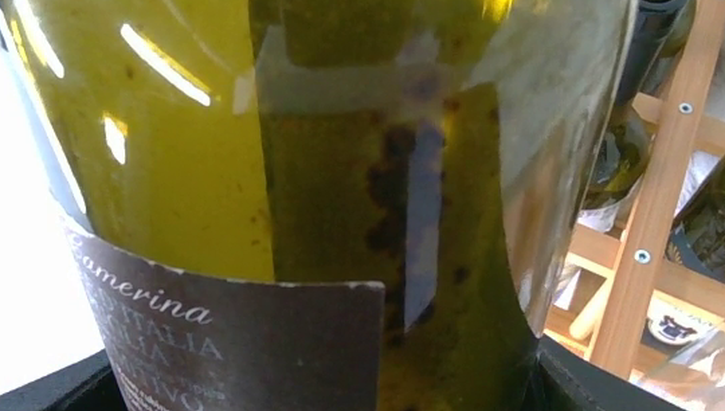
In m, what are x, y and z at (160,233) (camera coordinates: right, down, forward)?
(-0.019, 0.003, 0.054)

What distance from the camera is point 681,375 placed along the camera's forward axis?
28.0cm

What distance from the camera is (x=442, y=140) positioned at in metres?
0.053

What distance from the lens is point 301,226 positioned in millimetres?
52

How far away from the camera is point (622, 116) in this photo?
29.6 centimetres

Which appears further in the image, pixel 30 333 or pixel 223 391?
pixel 30 333

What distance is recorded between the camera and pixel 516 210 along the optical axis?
6.2cm

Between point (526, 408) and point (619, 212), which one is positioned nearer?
point (526, 408)

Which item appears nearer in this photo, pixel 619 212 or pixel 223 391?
pixel 223 391

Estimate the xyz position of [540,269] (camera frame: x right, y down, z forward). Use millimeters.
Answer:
(23, 8, 74)

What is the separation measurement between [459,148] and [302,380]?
0.097ft

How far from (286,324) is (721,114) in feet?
1.518

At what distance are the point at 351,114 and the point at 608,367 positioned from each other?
0.253 metres

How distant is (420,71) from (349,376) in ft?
0.108

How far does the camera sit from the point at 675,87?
34.4 centimetres

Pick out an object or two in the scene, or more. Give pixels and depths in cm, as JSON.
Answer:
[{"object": "bottle", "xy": [300, 152], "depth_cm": 5.0}]

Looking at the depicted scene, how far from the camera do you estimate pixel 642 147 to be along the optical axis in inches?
12.37

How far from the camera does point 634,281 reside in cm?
28.1
